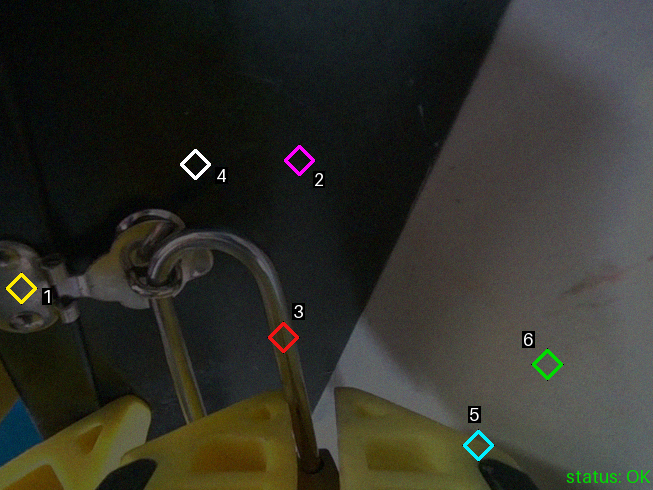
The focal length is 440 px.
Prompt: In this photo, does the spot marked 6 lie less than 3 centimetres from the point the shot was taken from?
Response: no

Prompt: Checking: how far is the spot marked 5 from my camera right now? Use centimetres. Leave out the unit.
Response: 6.8

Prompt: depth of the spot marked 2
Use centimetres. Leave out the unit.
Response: 8.0

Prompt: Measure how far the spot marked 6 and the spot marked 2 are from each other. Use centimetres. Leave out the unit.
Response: 5.4

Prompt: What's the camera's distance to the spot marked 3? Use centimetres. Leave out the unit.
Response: 8.0

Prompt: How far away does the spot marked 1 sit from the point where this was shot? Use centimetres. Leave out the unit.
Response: 7.6

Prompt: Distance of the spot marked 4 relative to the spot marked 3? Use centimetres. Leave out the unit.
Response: 3.4

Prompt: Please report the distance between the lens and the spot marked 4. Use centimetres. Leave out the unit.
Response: 7.2

